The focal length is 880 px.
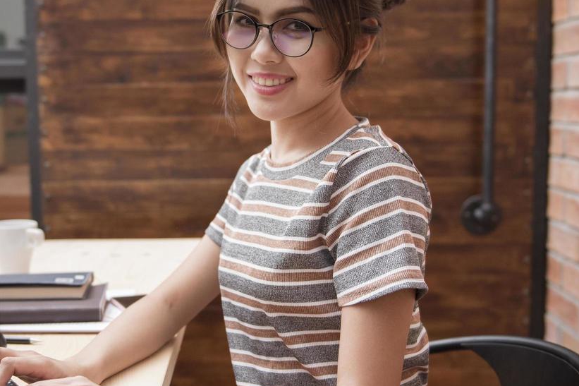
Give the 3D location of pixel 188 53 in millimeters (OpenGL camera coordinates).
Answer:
(-263, 361, -2291)

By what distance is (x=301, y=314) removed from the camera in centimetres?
108

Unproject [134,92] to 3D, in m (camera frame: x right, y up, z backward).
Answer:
(-0.41, 0.27, -2.31)

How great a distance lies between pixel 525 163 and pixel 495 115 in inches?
6.1

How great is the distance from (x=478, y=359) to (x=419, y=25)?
895 millimetres

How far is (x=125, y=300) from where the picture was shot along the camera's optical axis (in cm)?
156

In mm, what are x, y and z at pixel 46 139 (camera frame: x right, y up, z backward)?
(-651, 144, -2327)

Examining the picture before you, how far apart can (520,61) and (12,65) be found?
55.9 inches

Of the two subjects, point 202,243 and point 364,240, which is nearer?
point 364,240

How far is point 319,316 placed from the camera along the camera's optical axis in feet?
3.51

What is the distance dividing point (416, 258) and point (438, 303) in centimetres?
144

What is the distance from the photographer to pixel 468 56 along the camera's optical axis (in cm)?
230

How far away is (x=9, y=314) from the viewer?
4.53 ft

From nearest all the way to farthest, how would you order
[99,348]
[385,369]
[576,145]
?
[385,369]
[99,348]
[576,145]

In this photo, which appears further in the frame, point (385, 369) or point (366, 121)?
point (366, 121)

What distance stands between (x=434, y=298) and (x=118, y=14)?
1.12m

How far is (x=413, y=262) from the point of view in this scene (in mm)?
964

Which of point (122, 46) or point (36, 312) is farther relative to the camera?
point (122, 46)

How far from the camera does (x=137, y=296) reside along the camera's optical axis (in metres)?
1.57

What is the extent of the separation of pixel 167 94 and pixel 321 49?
4.04 feet

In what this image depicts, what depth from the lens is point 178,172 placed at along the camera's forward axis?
2337mm

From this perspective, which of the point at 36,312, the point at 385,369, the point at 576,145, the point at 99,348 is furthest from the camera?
the point at 576,145

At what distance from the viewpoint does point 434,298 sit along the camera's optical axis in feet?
7.74
